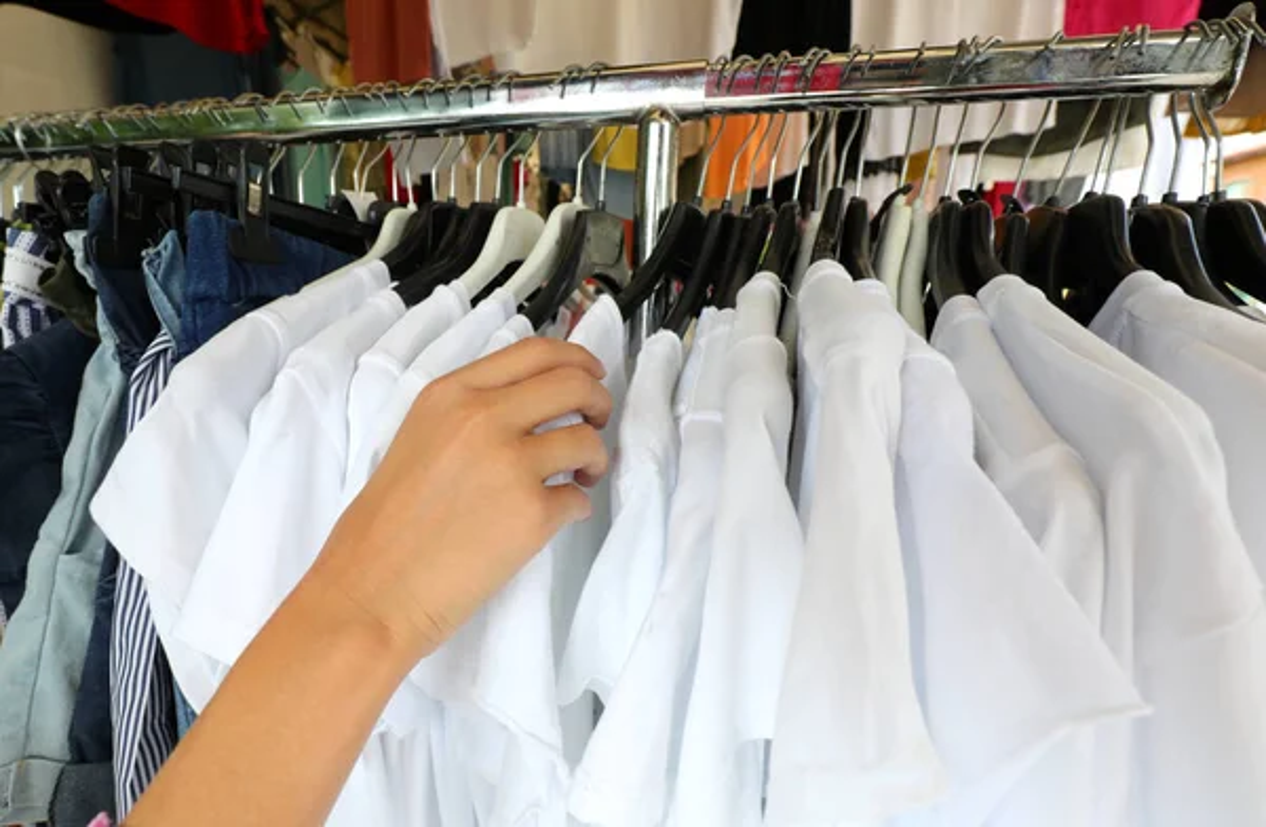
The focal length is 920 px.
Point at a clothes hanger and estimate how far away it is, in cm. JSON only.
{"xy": [1096, 241], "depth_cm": 66.1}
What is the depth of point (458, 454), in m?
0.537
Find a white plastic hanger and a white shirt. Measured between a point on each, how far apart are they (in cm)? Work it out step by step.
White plastic hanger: pixel (549, 237), depth ≈ 76.5 cm
White shirt: pixel (207, 452), depth ≈ 62.2 cm
Difference across the image ≈ 27.9 cm
Depth difference = 76.5 - 62.2 = 14.3 cm
Total distance = √(difference across the image² + depth difference²) = √(27.9² + 14.3²) = 31.4 cm
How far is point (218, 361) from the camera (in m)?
0.625
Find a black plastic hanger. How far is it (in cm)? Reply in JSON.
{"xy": [703, 271], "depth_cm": 72.8}
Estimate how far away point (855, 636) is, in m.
0.437
